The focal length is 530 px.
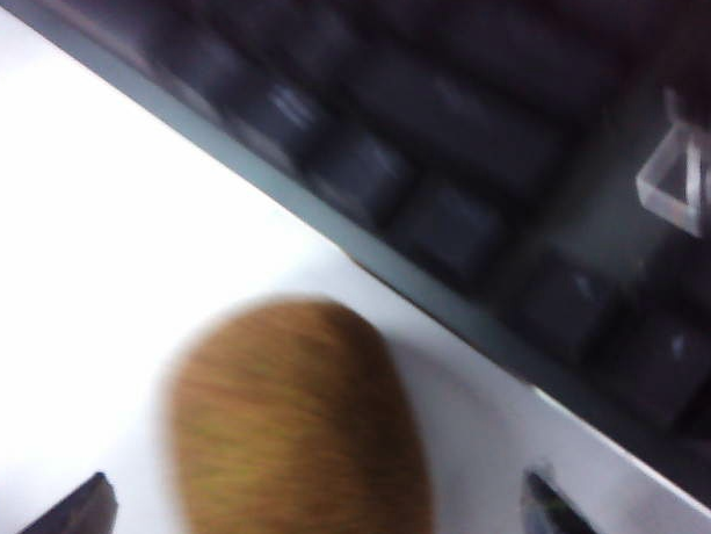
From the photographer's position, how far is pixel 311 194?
0.438 ft

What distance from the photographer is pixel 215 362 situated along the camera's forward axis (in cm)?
10.6

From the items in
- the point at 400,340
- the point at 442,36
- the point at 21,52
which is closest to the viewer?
the point at 442,36

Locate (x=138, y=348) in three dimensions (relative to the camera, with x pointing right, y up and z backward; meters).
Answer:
(-0.065, -0.025, -0.160)

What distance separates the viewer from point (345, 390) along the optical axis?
4.10 inches

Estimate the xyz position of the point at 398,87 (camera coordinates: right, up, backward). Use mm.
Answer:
(10, 42, -123)

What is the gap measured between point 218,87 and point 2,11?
12.9 centimetres

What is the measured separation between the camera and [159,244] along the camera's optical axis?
0.547 ft

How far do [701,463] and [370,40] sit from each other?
114mm

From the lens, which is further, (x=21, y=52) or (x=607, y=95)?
(x=21, y=52)

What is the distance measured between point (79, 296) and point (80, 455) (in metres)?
0.048

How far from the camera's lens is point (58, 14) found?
165mm

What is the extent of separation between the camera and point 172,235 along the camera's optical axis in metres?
0.167

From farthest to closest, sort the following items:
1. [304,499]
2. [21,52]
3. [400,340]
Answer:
[21,52]
[400,340]
[304,499]

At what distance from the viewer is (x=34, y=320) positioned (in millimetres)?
169

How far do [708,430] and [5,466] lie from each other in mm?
186

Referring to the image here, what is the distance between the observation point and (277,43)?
0.133 m

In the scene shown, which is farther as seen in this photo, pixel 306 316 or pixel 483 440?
pixel 483 440

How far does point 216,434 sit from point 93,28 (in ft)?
0.408

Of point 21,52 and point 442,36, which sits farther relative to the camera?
point 21,52

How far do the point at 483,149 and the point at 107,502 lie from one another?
104 millimetres

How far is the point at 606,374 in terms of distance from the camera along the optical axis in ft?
0.348

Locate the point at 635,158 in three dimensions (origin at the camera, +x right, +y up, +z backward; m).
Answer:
(0.060, 0.023, -0.112)
